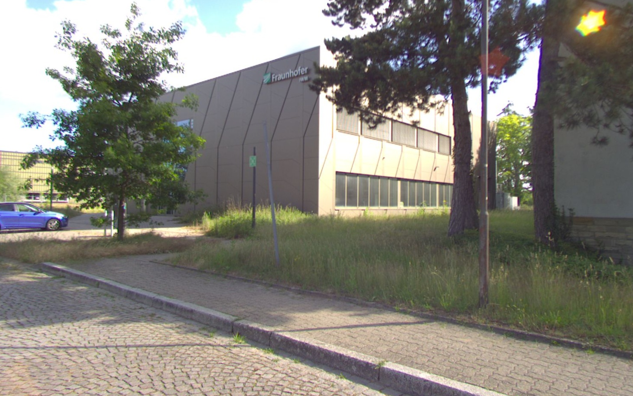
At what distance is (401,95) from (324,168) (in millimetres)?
14031

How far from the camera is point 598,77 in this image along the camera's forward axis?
21.6 ft

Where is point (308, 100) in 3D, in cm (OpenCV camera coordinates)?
(-45, -551, 2471)

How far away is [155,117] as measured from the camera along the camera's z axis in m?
12.5

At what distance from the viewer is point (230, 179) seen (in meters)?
29.2

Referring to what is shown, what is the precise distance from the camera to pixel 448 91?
9.05 m

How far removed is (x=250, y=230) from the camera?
56.5 feet

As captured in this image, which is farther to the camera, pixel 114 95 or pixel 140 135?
pixel 140 135

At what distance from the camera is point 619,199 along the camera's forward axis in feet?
49.5

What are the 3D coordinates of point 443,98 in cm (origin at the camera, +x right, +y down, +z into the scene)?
(286, -217, 963)

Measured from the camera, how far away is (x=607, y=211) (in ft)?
50.2

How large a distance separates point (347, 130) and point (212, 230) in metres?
11.2

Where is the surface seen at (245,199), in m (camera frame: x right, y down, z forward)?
(-4.66, 0.06, 28.10)

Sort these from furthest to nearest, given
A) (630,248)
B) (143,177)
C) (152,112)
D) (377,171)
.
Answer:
1. (377,171)
2. (630,248)
3. (143,177)
4. (152,112)

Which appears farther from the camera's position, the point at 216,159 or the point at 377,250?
the point at 216,159

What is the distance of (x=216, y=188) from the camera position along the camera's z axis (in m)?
30.1

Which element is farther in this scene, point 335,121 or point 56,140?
point 335,121

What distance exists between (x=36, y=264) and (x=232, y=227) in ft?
26.0

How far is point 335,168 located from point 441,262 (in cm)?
1674

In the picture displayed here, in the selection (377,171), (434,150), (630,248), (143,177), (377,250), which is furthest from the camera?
(434,150)

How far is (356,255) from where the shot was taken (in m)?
8.76

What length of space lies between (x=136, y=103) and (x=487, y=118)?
442 inches

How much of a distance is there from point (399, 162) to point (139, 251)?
22.4m
